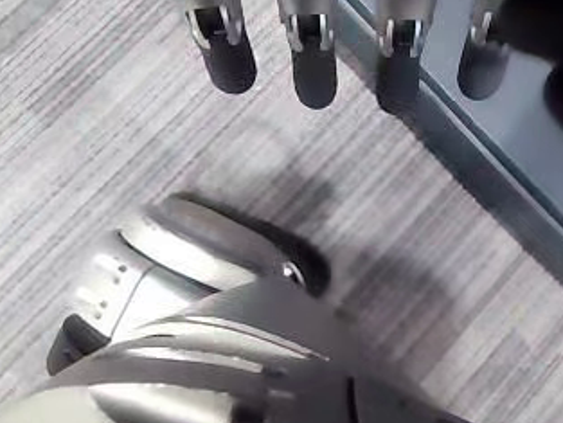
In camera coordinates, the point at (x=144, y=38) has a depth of 57.0 cm.
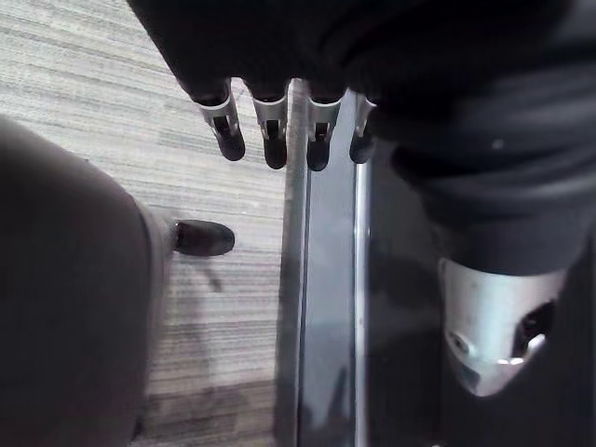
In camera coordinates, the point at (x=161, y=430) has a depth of 48.0 cm.
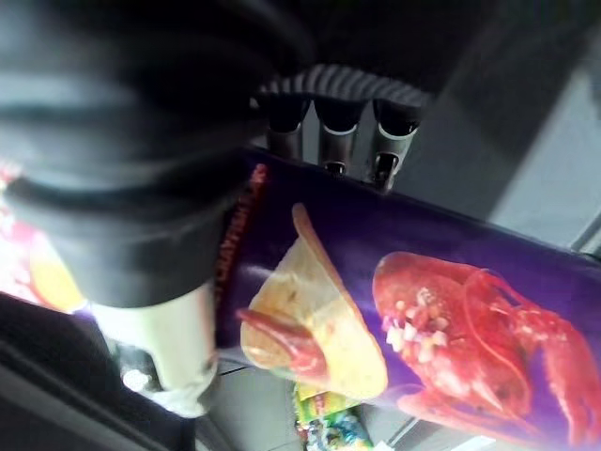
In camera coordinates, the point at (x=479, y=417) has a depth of 8.8 cm.
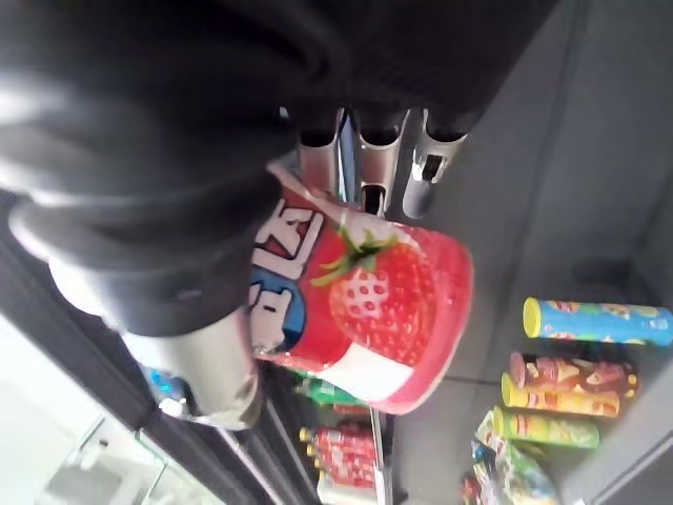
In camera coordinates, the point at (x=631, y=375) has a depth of 53.3 cm.
